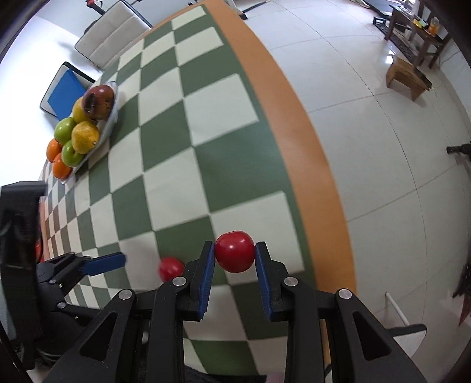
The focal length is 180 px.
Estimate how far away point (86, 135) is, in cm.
21.0
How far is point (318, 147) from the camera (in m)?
0.150
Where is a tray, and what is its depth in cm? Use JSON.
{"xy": [110, 118], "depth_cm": 21.7}
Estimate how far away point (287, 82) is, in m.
0.160
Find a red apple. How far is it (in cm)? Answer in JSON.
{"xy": [235, 251], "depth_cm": 11.4}
